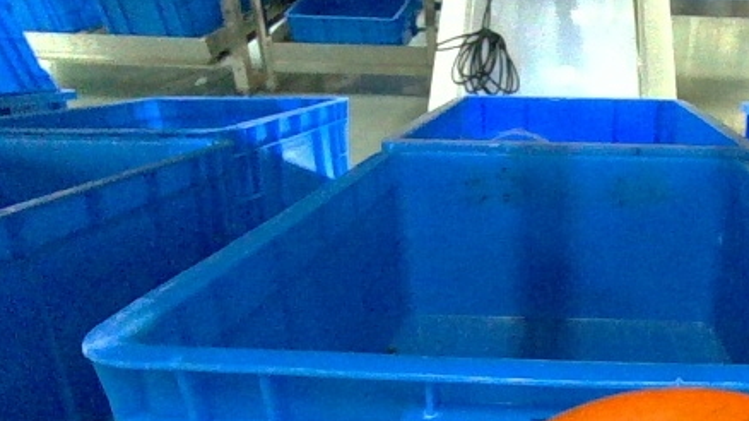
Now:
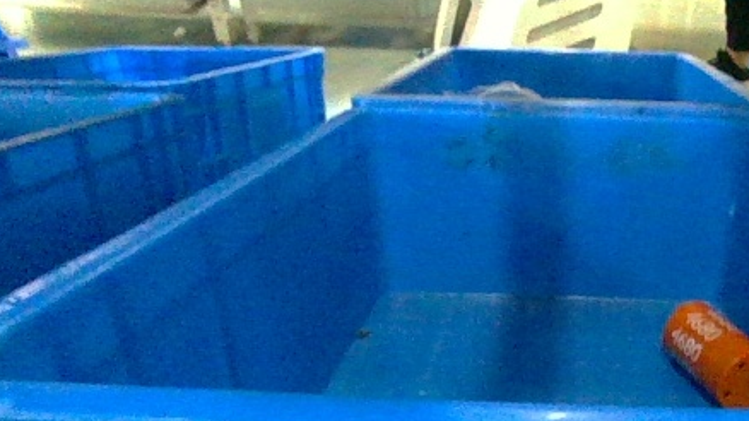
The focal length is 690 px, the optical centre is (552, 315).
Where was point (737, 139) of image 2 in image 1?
[723, 176]
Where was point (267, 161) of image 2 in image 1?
[320, 195]
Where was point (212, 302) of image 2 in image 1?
[282, 309]
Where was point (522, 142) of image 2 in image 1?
[533, 180]
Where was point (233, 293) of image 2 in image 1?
[296, 303]
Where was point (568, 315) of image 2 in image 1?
[573, 334]
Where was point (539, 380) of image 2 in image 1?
hidden
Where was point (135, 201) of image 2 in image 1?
[192, 232]
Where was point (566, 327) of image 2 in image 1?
[574, 345]
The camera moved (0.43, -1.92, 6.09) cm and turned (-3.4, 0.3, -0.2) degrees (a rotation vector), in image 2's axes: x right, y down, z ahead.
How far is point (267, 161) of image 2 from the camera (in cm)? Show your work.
Match in image 1: (320, 195)
Lens distortion: small
Corrected for the turn = (320, 195) rotated by (3.4, -0.3, 0.2) degrees = (314, 151)
Disparity in x = 314 - 267 = 47 px
Pixels from centre = 314 - 552 = -238 px
Depth = (focal length * move right - pixels from centre * move ahead) / disparity = (690 * 0.43 - (-238) * 6.09) / 47 = (296.7 - (-1449.42)) / 47 = 1746.12 / 47 = 37.2 cm
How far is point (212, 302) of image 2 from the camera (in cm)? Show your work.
Match in image 1: (282, 309)
Lens distortion: small
Corrected for the turn = (282, 309) rotated by (3.4, -0.3, 0.2) degrees = (277, 267)
Disparity in x = 277 - 212 = 65 px
Pixels from centre = 277 - 552 = -275 px
Depth = (focal length * move right - pixels from centre * move ahead) / disparity = (690 * 0.43 - (-275) * 6.09) / 65 = (296.7 - (-1674.75)) / 65 = 1971.45 / 65 = 30.3 cm
